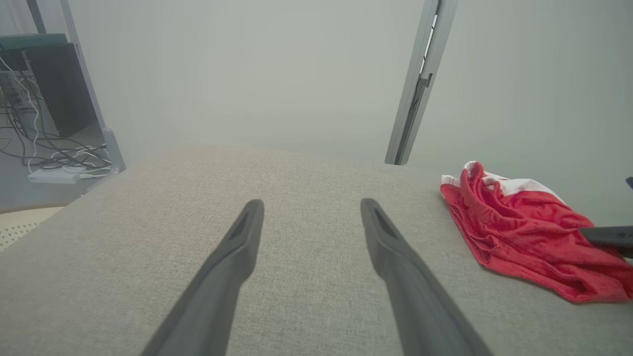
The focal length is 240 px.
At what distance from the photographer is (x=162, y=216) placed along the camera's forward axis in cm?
27.3

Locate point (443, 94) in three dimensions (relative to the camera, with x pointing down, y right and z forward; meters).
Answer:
(-0.253, 0.338, 0.639)

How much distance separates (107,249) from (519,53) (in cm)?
86.5

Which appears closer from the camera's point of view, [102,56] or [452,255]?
[452,255]

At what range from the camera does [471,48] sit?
57.6 centimetres

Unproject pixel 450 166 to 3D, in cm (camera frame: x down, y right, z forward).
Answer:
(-6.9, 41.0, 73.8)

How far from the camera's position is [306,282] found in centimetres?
21.1

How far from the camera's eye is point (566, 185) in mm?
706

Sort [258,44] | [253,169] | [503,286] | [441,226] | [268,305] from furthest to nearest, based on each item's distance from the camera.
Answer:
[258,44] → [253,169] → [441,226] → [503,286] → [268,305]

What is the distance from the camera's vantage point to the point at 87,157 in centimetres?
106.4

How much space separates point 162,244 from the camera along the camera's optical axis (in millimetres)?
237

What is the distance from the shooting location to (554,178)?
702mm

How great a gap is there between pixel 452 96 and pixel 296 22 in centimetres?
44.7

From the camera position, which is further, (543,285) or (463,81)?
(463,81)

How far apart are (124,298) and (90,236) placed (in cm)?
10.4

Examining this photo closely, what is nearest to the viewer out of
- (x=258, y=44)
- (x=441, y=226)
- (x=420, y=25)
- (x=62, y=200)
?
(x=441, y=226)

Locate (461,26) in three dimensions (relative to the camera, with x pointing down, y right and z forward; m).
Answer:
(-0.386, 0.342, 0.556)

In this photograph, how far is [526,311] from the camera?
200mm

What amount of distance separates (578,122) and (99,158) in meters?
1.757

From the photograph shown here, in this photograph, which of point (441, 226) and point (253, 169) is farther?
point (253, 169)

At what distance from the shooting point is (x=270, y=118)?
0.733 meters

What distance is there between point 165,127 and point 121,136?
19.3 cm

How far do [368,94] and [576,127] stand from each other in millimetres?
573
